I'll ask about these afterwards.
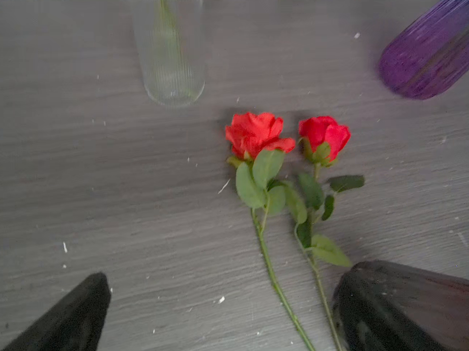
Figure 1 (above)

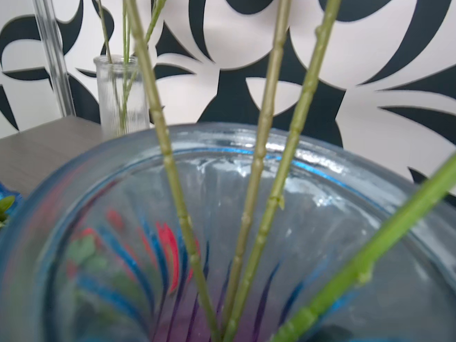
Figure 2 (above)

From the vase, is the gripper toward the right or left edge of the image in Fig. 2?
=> right
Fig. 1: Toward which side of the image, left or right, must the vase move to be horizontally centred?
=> left
